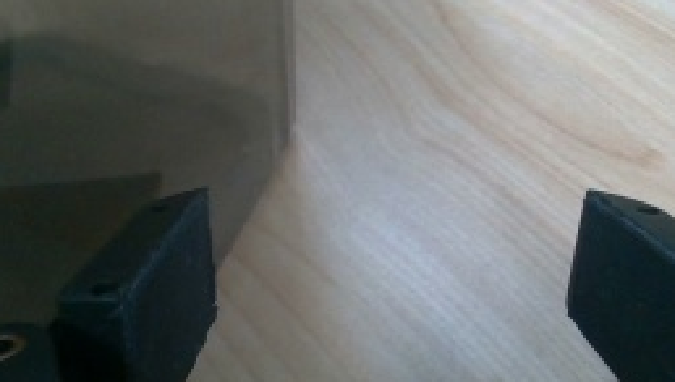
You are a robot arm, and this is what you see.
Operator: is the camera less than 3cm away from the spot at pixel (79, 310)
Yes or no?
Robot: no
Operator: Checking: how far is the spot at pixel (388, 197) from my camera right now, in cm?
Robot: 15.7cm
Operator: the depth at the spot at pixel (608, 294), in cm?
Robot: 9.1cm
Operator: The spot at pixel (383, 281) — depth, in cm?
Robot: 14.2cm
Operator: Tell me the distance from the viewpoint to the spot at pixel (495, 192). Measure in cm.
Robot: 15.6cm
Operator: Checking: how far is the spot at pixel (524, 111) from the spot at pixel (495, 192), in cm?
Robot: 3.3cm
